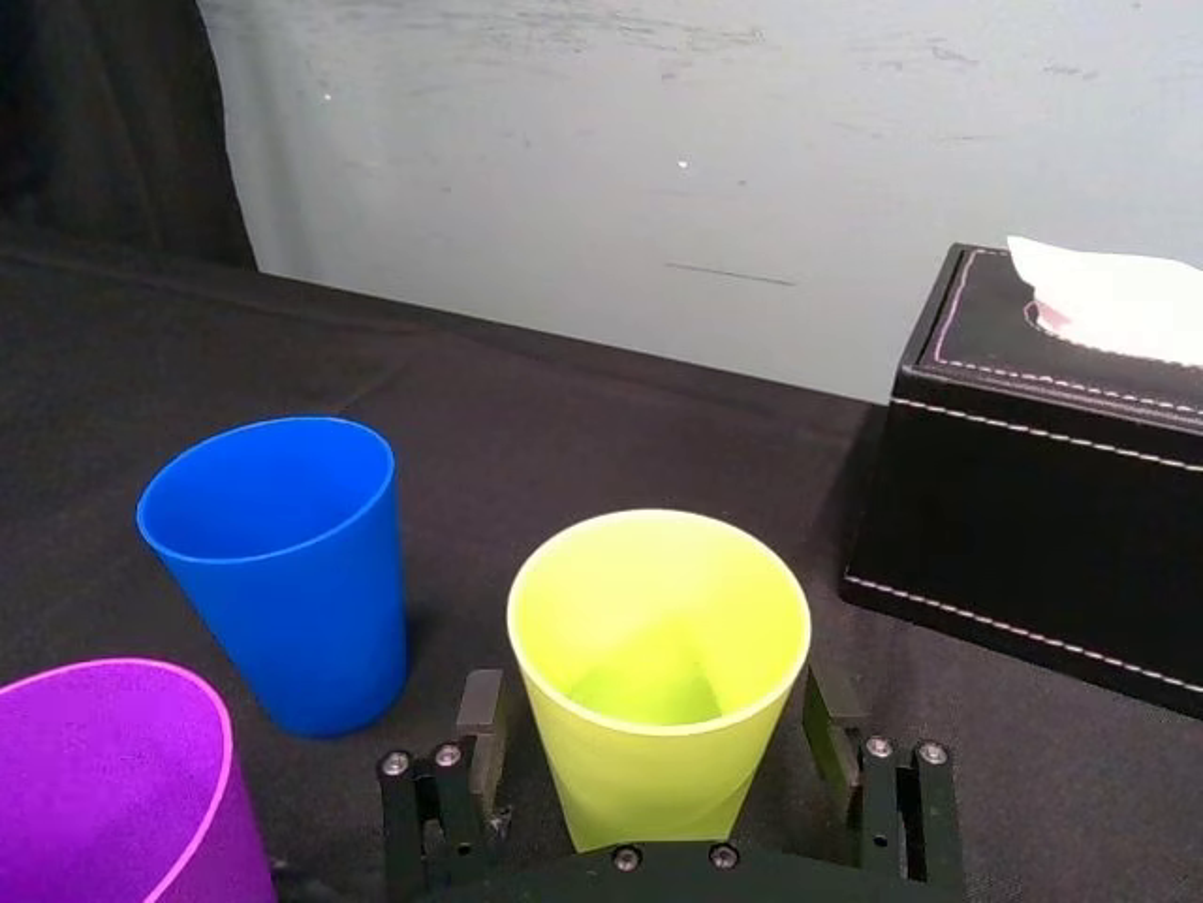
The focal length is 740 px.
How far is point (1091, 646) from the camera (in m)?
0.231
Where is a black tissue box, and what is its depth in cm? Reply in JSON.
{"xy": [1053, 490], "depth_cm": 21.1}
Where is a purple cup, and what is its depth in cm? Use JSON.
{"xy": [113, 779], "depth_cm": 15.5}
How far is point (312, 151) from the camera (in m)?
0.806
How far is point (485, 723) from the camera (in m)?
0.159
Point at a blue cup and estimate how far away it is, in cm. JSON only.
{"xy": [284, 567], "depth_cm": 17.2}
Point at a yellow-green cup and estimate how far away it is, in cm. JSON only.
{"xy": [658, 680], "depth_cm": 18.9}
